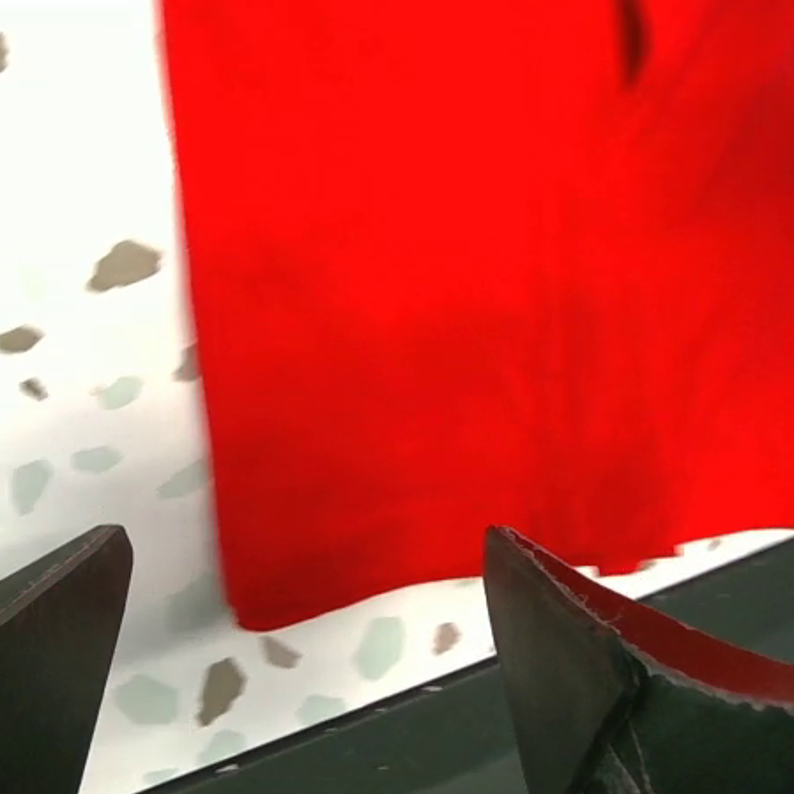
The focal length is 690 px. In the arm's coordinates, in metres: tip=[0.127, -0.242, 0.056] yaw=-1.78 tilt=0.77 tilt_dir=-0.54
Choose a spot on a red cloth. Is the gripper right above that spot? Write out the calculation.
Red cloth: pixel (517, 282)
Spot straight below the gripper: (262, 500)
Gap right in the picture ≈ 0.076 m
Gap up in the picture ≈ 0.062 m
Picture right, in the arm's axes = (cos(yaw), sin(yaw)) = (cos(-1.78), sin(-1.78)) = (-0.208, -0.978)
Picture up, in the arm's axes = (-sin(yaw), cos(yaw)) = (0.978, -0.208)
Move = gap right × picture right + gap up × picture up = 0.076 × (-0.208, -0.978) + 0.062 × (0.978, -0.208) = (0.045, -0.087) m
Goal = tip + move = (0.127, -0.242) + (0.045, -0.087) = (0.172, -0.329) m
Distance to move = √(0.045² + (-0.087)²) = 0.098 m
Lined up (within 0.02 m)? 0.098 ≥ 0.02, so no
